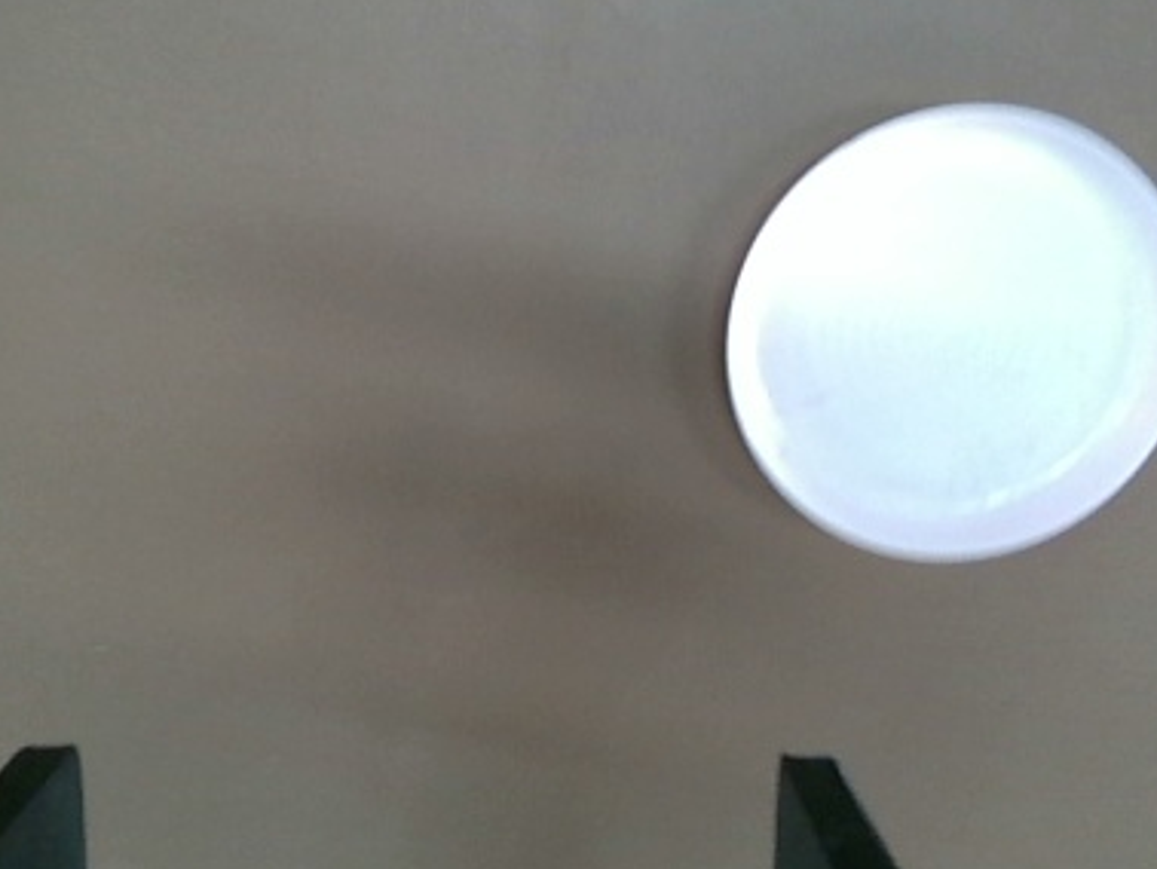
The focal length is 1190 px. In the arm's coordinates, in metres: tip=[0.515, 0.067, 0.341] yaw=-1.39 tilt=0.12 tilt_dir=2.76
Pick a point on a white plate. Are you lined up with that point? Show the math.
White plate: at (962, 316)
Going straight down, the gripper lands at: (535, 319)
Error right in the picture ≈ 0.176 m
Error up in the picture ≈ 0.001 m
Picture right, in the arm's axes = (cos(yaw), sin(yaw)) = (cos(-1.39), sin(-1.39)) = (0.180, -0.984)
Picture up, in the arm's axes = (-sin(yaw), cos(yaw)) = (0.984, 0.180)
Move = error right × picture right + error up × picture up = 0.176 × (0.180, -0.984) + 0.001 × (0.984, 0.180) = (0.033, -0.173) m
Target = tip + move = (0.515, 0.067) + (0.033, -0.173) = (0.548, -0.106) m
Distance to move = √(0.033² + (-0.173)²) = 0.176 m
Lined up (within 0.02 m)? 0.176 ≥ 0.02, so no
